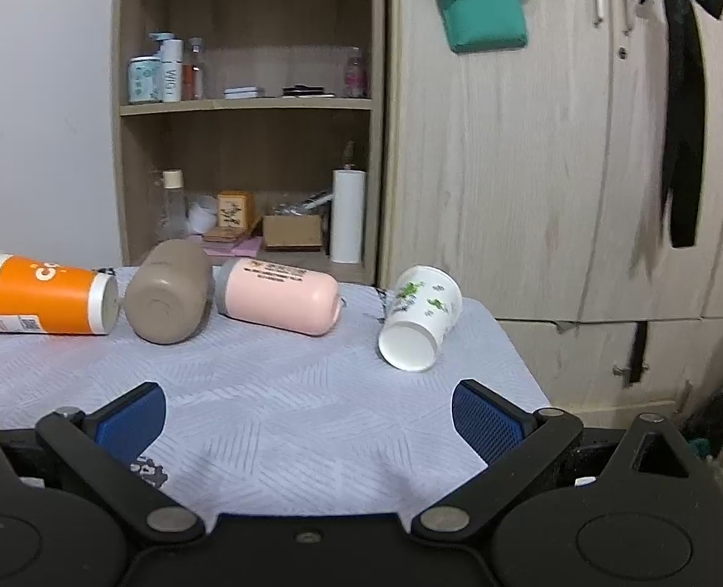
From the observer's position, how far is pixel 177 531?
0.170ft

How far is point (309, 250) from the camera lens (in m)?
0.969

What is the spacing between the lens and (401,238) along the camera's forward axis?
30.51 inches

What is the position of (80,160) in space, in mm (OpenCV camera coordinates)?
(-792, -380, 1100)

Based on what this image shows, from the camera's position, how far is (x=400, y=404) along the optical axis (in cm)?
34.8

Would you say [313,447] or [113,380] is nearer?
[313,447]

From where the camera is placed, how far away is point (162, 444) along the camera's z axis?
0.277m

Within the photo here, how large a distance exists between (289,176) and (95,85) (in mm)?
627

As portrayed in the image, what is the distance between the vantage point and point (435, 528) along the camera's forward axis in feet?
0.185

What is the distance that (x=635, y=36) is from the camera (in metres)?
0.635

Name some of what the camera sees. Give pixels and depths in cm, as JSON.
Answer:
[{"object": "orange paper cup", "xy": [48, 304], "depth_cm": 36.8}, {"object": "taupe tumbler", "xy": [169, 300], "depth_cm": 38.4}, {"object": "pink bottle", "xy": [278, 297], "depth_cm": 43.1}]

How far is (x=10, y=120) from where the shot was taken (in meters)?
1.024

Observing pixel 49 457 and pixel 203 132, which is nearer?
pixel 49 457

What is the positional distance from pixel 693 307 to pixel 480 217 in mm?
592

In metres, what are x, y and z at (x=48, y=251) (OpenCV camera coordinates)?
(-0.966, -0.129, 1.194)

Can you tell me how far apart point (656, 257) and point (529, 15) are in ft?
1.725

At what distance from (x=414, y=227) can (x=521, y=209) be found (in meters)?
0.193

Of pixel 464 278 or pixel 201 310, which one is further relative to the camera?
pixel 464 278
